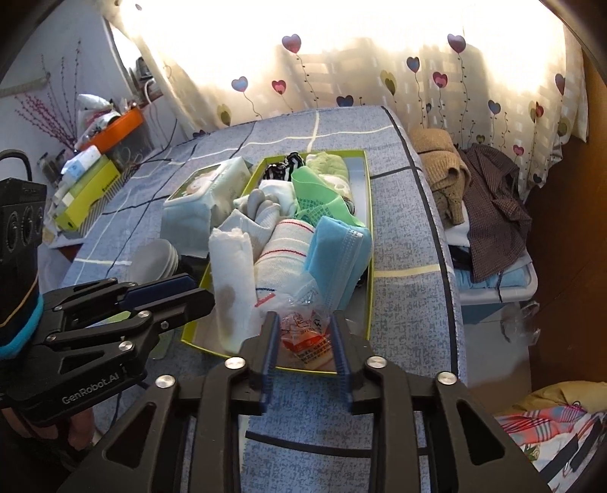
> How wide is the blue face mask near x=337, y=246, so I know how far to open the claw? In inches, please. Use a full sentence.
Edge to edge, the blue face mask near x=337, y=246 spans 1.6 in.
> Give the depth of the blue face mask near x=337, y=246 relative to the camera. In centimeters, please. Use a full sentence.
In camera coordinates, the blue face mask near x=337, y=246 has a depth of 15.4 cm.
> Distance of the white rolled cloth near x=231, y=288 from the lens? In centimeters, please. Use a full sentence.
The distance between the lens and the white rolled cloth near x=231, y=288 is 17.5 cm.
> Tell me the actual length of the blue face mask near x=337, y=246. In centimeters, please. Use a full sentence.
The physical length of the blue face mask near x=337, y=246 comes to roughly 6.0 cm.
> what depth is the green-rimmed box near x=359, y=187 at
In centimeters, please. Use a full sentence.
The distance from the camera to the green-rimmed box near x=359, y=187 is 29.1 cm.
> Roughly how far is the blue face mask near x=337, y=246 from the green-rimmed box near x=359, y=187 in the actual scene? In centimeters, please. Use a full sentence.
The distance of the blue face mask near x=337, y=246 from the green-rimmed box near x=359, y=187 is about 16.9 cm.
